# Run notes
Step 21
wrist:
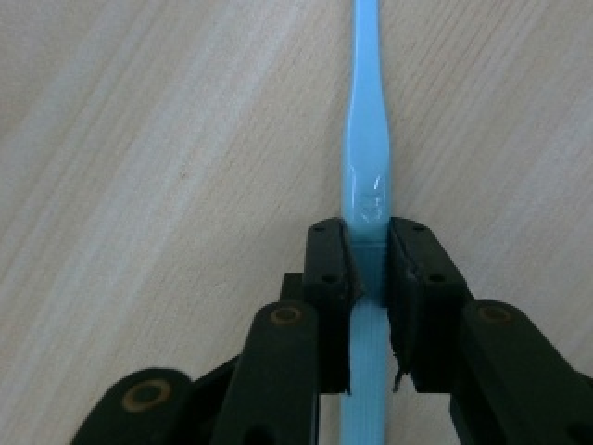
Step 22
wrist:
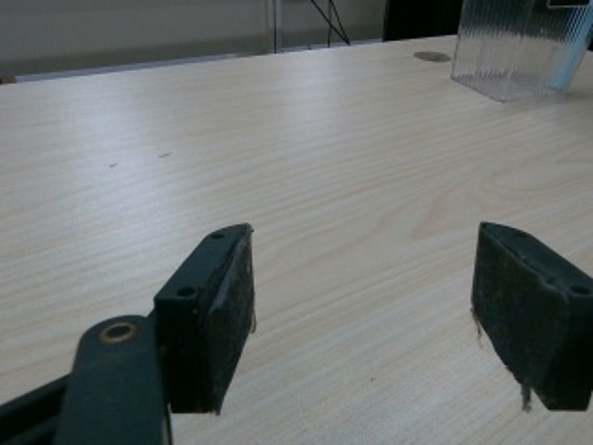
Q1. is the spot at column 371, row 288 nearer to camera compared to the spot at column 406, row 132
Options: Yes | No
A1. Yes

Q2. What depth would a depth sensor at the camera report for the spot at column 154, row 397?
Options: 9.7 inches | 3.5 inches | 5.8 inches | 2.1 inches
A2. 2.1 inches

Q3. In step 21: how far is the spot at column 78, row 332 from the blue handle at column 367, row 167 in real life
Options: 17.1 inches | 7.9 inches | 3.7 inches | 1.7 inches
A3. 3.7 inches

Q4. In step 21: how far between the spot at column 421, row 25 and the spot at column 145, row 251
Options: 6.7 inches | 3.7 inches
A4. 3.7 inches

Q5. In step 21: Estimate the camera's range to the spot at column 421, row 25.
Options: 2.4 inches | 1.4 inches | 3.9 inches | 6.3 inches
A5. 3.9 inches

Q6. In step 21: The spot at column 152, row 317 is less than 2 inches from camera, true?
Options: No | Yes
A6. No

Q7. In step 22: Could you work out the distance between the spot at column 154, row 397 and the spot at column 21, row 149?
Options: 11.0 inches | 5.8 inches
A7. 11.0 inches

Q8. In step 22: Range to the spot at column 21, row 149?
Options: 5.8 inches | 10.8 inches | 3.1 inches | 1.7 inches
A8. 10.8 inches

